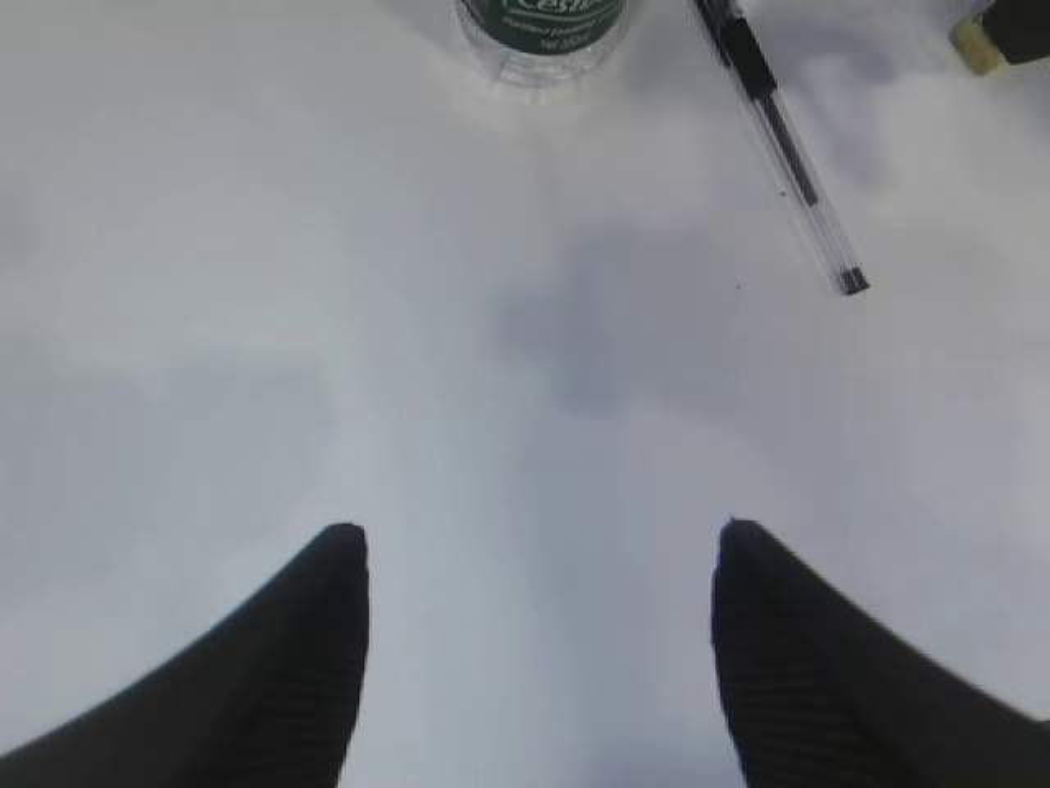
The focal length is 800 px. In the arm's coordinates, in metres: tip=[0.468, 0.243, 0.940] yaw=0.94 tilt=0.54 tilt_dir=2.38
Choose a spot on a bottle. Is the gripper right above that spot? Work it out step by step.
Bottle: pixel (530, 41)
Where the gripper would land: (497, 537)
Offset right in the image ≈ 0.007 m
Offset up in the image ≈ 0.160 m
Image right, in the arm's axes = (cos(yaw), sin(yaw)) = (cos(0.94), sin(0.94)) = (0.590, 0.808)
Image up, in the arm's axes = (-sin(yaw), cos(yaw)) = (-0.808, 0.590)
Move = offset right × image right + offset up × image up = 0.007 × (0.590, 0.808) + 0.160 × (-0.808, 0.590) = (-0.125, 0.100) m
Goal = tip + move = (0.468, 0.243) + (-0.125, 0.100) = (0.343, 0.343) m
Distance to move = √((-0.125)² + 0.100²) = 0.160 m
Lined up (within 0.02 m)? 0.160 ≥ 0.02, so no
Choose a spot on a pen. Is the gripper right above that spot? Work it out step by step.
Pen: pixel (730, 33)
Where the gripper would land: (497, 537)
Offset right in the image ≈ 0.085 m
Offset up in the image ≈ 0.186 m
Image right, in the arm's axes = (cos(yaw), sin(yaw)) = (cos(0.94), sin(0.94)) = (0.590, 0.808)
Image up, in the arm's axes = (-sin(yaw), cos(yaw)) = (-0.808, 0.590)
Move = offset right × image right + offset up × image up = 0.085 × (0.590, 0.808) + 0.186 × (-0.808, 0.590) = (-0.100, 0.178) m
Goal = tip + move = (0.468, 0.243) + (-0.100, 0.178) = (0.368, 0.421) m
Distance to move = √((-0.100)² + 0.178²) = 0.204 m
Lined up (within 0.02 m)? 0.204 ≥ 0.02, so no
